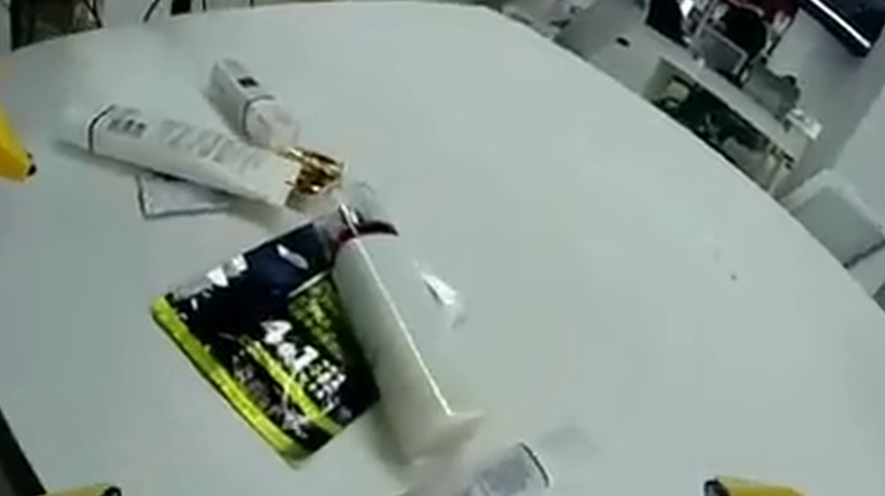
Question: To push the white tube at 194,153 toward the white bottle at 397,315, should I put my hand on the left or right side of the white tube, as seen from the camera?
Answer: Left.

Question: Excluding the object nearer the left edge of the view, which one remains, the white tube or the white bottle at 397,315?
Answer: The white bottle.

Question: Printing this photo line by line beginning at the top, would the white bottle at 397,315 start printing earlier than the white tube?
Answer: No.

